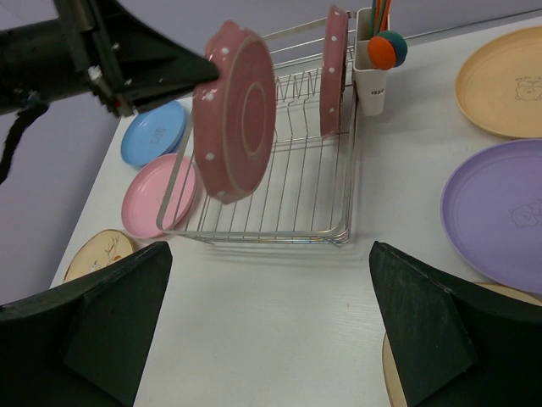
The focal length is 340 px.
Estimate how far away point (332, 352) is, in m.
0.438
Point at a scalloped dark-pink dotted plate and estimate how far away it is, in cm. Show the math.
Location: (235, 110)
Endpoints: (234, 22), (234, 201)
Size in the image = 201 − 22 = 179 px
True size ≈ 17.2 cm
Depth = focal length × true size ÷ size in the image = 340 × 17.2 ÷ 179 = 32.7 cm
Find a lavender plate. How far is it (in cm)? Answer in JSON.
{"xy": [495, 212], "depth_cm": 42.1}
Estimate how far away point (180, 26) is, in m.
0.702
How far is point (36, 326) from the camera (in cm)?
6.6
